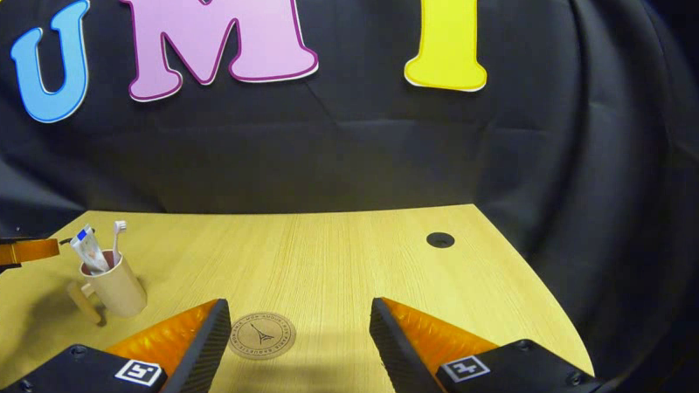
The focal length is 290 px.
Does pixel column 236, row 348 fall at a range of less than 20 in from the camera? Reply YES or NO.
YES
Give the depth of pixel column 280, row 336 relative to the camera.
around 30.8 cm
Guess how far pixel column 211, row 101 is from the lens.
around 43.6 cm
